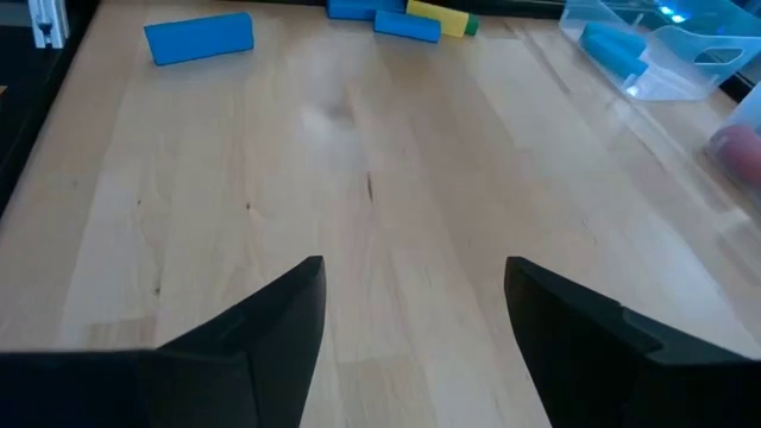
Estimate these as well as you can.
How far forward along the approach axis does the yellow block seen at (456, 25) sit relative to the gripper's fingertips?
a) 41 centimeters
b) 19 centimeters
Answer: a
Shift the hand to face the yellow block seen at (456, 25): how much over and up or down?
a) left by 8 centimeters, up by 10 centimeters
b) right by 8 centimeters, up by 10 centimeters
c) right by 8 centimeters, down by 10 centimeters
d) left by 8 centimeters, down by 10 centimeters
Answer: b
